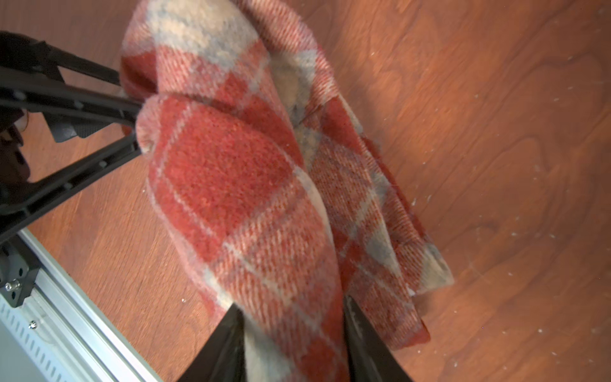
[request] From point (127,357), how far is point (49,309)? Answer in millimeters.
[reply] roughly 123 mm
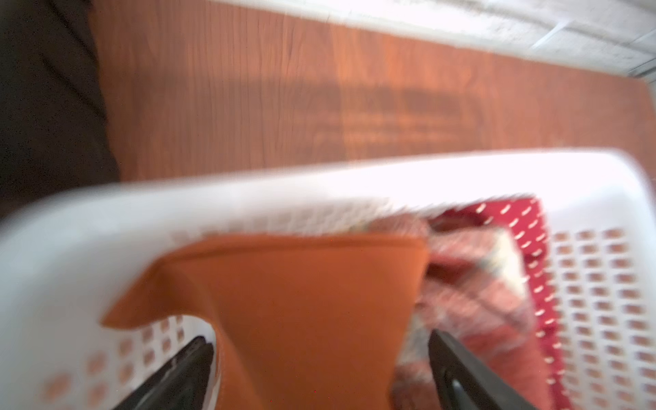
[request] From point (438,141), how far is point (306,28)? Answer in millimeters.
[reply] roughly 173 mm
